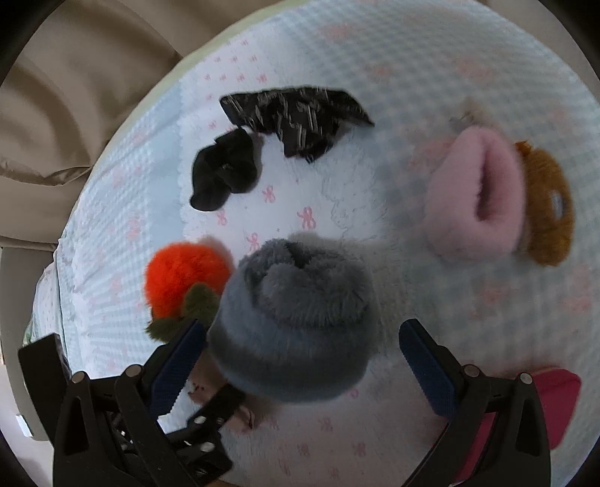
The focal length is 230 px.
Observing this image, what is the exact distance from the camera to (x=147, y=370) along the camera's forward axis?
6.4 cm

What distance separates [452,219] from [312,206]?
0.097 metres

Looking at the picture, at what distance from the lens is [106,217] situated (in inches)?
12.68

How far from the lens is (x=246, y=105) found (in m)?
0.156

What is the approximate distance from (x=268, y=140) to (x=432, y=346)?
0.193 m

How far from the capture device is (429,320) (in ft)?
0.404

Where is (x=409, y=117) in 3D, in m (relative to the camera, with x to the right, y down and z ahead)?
(0.085, -0.104, 0.136)

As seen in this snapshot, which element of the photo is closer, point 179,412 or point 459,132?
point 459,132

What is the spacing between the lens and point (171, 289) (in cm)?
14.4

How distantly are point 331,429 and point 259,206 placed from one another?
18.7 centimetres

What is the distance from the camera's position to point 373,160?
0.146 meters

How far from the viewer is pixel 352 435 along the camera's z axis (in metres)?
0.131

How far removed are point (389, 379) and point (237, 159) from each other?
0.201 metres

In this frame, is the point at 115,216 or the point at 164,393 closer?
the point at 164,393

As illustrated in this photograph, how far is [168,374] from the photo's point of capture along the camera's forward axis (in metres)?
0.070

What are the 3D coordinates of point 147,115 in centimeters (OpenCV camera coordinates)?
(-28.5, -26.3, 30.5)

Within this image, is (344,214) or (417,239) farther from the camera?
(344,214)

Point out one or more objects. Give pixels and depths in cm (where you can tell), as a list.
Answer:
- magenta pouch (555, 397)
- pink fluffy ring (473, 199)
- black scrunchie (225, 172): 17.2 cm
- beige curtain (75, 94)
- black patterned cloth (300, 112): 13.1 cm
